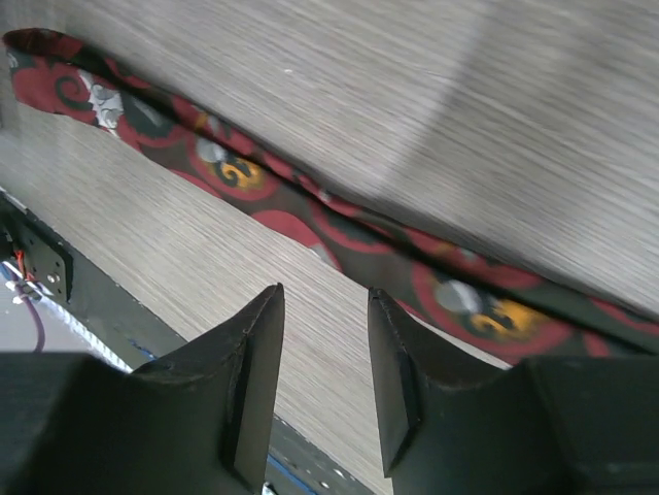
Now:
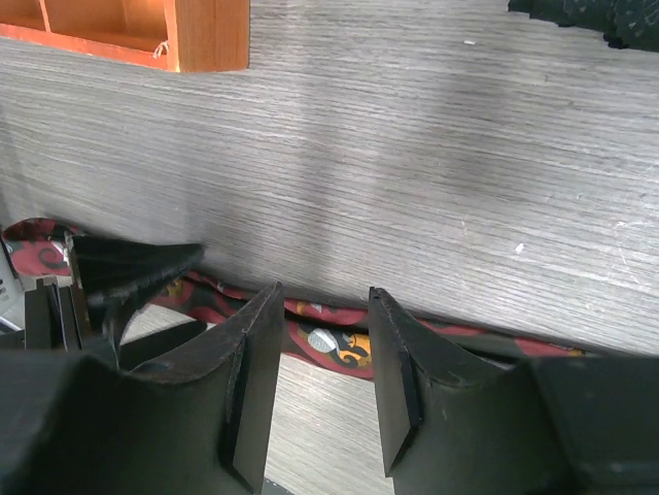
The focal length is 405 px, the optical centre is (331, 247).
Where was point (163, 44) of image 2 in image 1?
out of view
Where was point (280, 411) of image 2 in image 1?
[331, 355]
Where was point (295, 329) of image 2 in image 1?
[421, 273]
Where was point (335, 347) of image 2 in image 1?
[472, 308]
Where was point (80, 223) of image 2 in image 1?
[120, 55]
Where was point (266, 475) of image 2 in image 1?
[277, 412]
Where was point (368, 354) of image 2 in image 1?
[514, 327]
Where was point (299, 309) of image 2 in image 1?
[434, 251]
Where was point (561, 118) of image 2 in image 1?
out of view
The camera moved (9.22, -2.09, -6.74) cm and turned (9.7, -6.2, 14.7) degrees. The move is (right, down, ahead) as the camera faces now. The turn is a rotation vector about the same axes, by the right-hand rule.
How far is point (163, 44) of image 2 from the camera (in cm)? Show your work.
In image 1: out of view, so can't triangulate
Depth: about 17.1 cm
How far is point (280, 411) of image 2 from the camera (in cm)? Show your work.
In image 1: (331, 355)
Lens distortion: small
Corrected for the turn = (331, 355) rotated by (-9.7, 6.2, -14.7) degrees = (415, 424)
Parallax in x = 415 - 280 = 135 px
Pixels from centre = 415 - 331 = 84 px
Depth = (focal length * move right - pixels from centre * move ahead) / parallax = (405 * 9.22 - 84 * (-6.74)) / 135 = (3734.1 - (-566.16)) / 135 = 4300.26 / 135 = 31.9 cm
